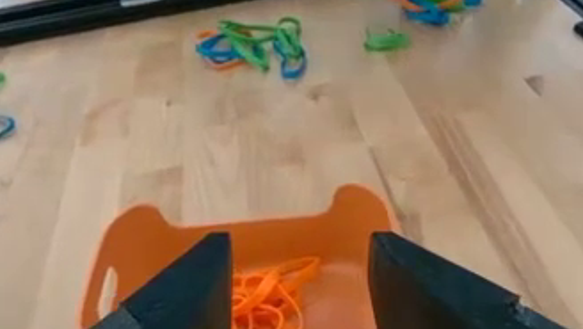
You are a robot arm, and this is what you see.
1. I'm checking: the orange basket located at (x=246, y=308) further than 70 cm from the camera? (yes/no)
no
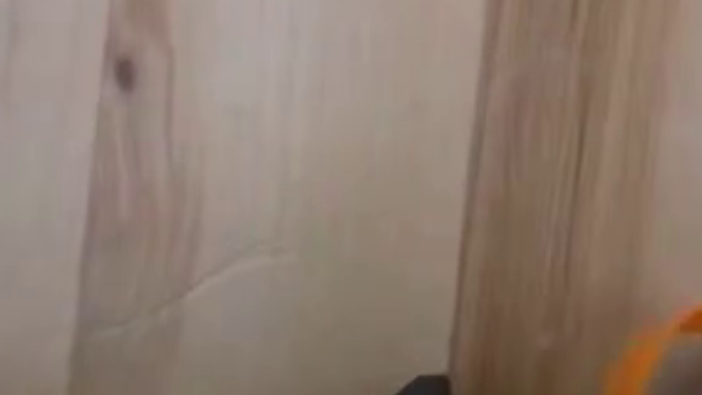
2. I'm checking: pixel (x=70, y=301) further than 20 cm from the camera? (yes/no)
no
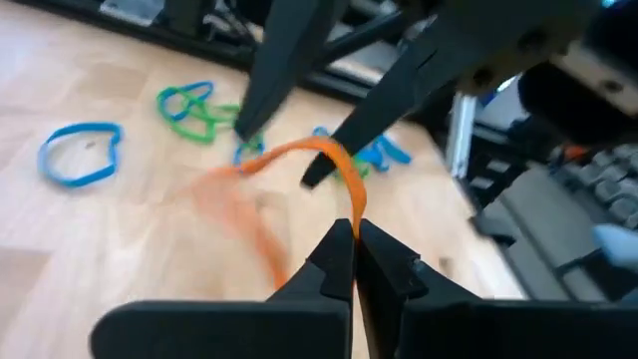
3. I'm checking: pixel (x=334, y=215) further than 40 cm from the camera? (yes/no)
no
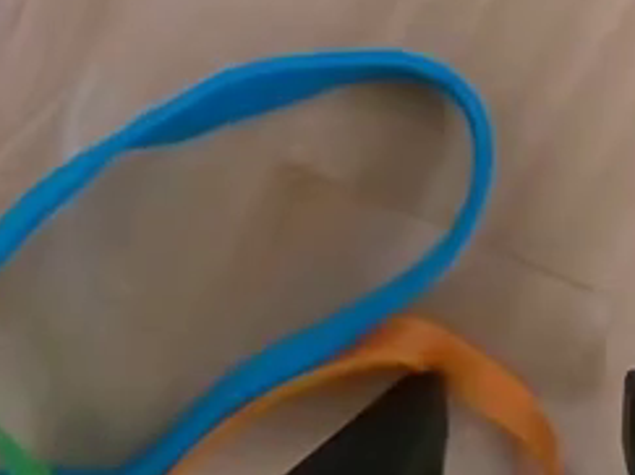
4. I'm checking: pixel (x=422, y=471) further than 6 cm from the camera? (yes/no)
yes
